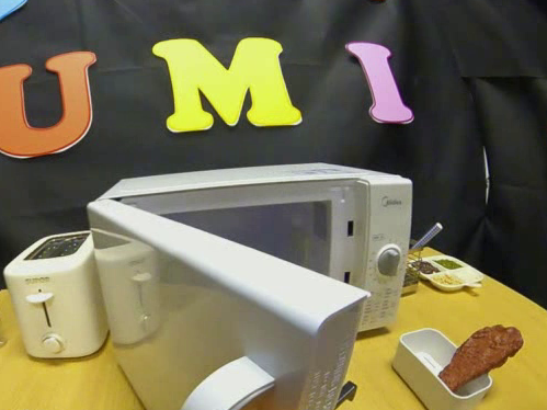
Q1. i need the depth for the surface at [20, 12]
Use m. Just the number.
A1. 0.605

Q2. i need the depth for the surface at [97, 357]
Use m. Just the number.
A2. 0.379

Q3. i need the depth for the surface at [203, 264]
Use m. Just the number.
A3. 0.160

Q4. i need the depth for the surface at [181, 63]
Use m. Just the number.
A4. 0.795

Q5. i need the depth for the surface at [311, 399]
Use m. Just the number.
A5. 0.118

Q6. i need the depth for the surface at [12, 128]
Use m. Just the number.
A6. 0.618

